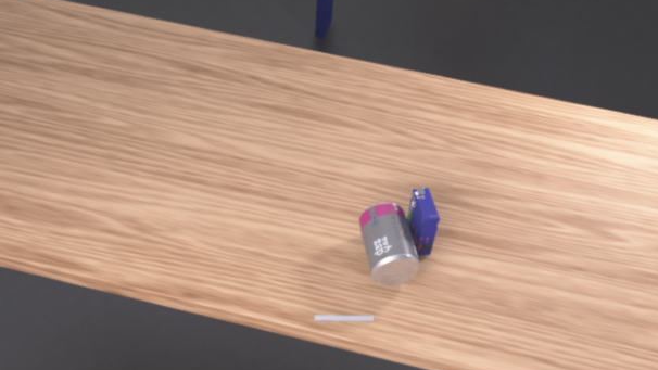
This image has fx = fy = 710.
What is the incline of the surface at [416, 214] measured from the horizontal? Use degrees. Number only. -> 89
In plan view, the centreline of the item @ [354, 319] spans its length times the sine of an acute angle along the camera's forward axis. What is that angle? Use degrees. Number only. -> 1
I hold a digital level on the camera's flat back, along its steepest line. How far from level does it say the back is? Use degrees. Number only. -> 44
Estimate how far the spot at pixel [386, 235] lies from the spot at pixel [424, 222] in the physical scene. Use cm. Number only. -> 6.1
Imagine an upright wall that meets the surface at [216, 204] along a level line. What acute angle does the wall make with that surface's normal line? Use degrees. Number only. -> 0
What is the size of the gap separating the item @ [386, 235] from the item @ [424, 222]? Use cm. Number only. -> 0.9
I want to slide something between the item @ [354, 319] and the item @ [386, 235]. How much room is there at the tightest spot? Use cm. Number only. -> 5.3
